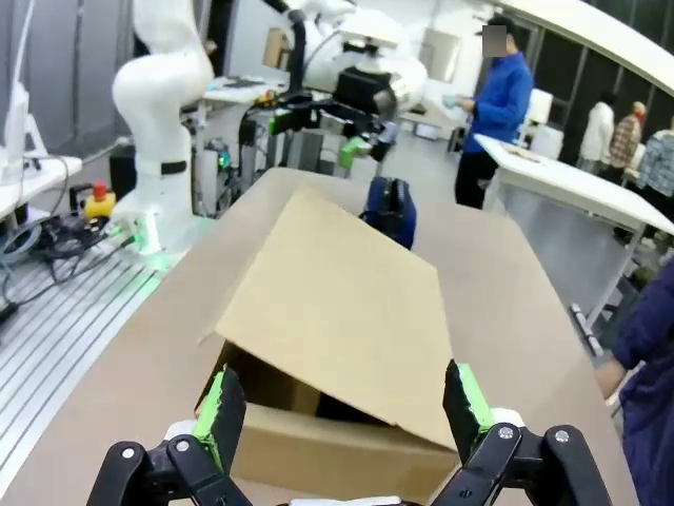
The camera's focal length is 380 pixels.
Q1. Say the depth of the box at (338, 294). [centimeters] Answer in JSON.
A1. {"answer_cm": 32.4}

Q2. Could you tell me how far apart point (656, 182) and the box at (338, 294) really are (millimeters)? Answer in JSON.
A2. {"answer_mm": 3661}

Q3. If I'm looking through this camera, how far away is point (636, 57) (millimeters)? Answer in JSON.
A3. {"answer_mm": 4047}

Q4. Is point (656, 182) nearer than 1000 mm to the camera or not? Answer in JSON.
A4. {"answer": false}

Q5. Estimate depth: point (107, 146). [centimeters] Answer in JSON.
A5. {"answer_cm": 313.5}

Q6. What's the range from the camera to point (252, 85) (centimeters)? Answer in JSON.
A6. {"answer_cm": 247.5}

